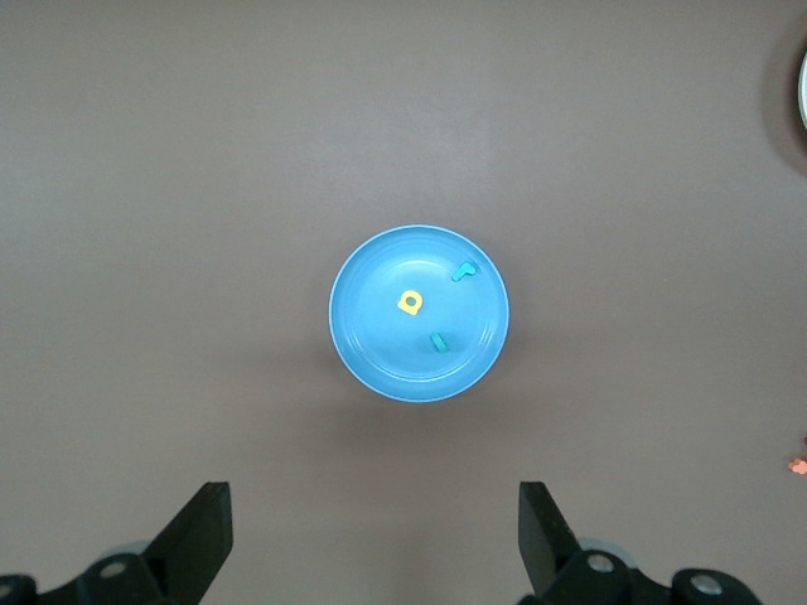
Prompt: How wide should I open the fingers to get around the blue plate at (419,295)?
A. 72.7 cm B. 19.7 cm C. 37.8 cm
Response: B

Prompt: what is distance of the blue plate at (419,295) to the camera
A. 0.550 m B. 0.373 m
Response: A

